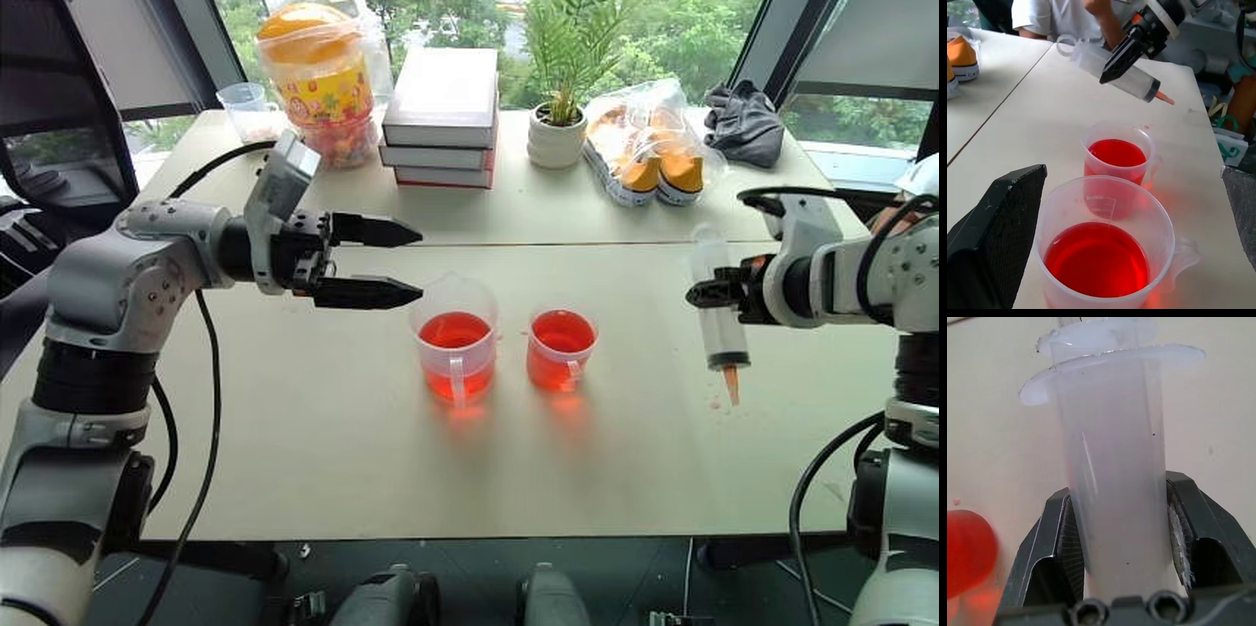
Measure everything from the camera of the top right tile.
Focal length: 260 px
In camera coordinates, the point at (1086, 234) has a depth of 9.0 inches.
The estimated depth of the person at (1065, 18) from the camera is 34.5 inches.
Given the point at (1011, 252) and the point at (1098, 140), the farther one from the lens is the point at (1098, 140).
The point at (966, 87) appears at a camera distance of 18.4 inches.
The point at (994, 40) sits 26.2 inches from the camera.
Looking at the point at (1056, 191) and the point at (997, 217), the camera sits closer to the point at (997, 217).
